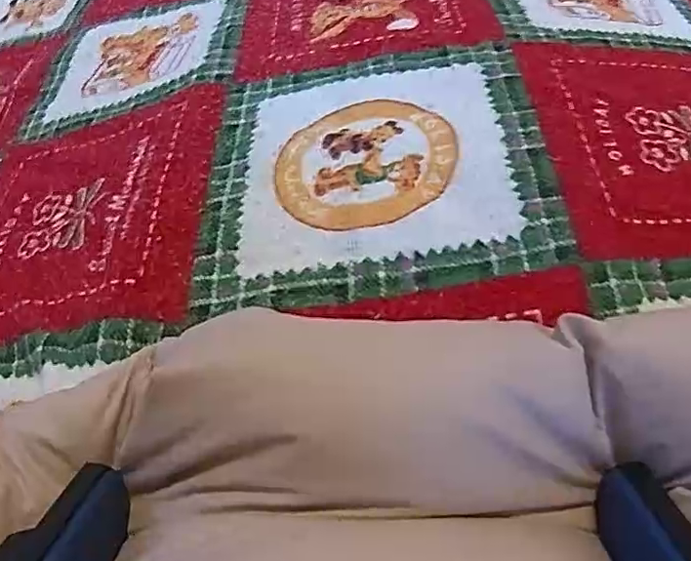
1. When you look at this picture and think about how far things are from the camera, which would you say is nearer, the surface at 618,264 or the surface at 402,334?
surface at 402,334
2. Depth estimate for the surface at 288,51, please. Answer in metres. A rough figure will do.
0.21
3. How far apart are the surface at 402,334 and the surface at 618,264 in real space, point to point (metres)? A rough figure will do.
0.06
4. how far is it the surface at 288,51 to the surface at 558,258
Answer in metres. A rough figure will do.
0.13
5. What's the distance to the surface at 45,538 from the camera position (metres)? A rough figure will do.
0.08
